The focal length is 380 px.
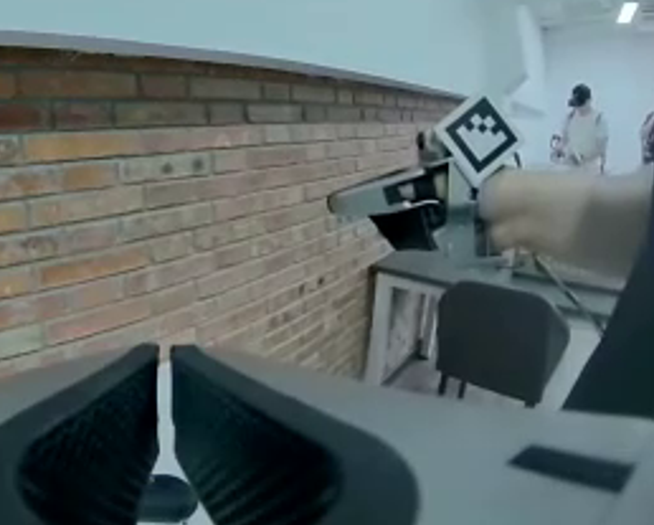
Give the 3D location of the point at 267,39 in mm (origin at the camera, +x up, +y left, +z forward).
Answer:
(453, 93, 709)

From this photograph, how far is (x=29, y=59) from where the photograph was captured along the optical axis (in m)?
0.428

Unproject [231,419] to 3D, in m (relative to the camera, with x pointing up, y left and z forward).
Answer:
(-0.038, 0.020, 0.092)

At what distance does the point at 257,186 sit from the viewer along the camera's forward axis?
97.8cm

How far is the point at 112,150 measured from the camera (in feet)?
2.006

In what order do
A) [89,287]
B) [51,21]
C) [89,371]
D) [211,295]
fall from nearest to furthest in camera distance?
[89,371] < [51,21] < [89,287] < [211,295]

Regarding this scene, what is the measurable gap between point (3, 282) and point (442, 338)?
4.444 feet

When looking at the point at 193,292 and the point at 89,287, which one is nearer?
the point at 89,287

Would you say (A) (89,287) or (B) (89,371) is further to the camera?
(A) (89,287)

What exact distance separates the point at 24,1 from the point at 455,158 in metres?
0.547

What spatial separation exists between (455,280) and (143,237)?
3.700 ft

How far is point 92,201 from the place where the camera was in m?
0.602

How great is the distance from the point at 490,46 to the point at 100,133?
2.705 meters

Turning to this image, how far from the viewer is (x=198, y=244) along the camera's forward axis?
2.798ft

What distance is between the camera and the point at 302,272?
123.2cm

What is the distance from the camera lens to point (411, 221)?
42.7cm

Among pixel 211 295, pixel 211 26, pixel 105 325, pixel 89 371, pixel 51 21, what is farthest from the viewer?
pixel 211 295

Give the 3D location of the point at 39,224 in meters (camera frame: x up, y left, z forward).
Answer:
(0.044, 0.476, 0.524)

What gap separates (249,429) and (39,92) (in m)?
0.657

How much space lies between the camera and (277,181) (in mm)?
1041

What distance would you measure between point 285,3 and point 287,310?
85.0 centimetres

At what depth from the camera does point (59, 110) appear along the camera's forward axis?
0.500 metres
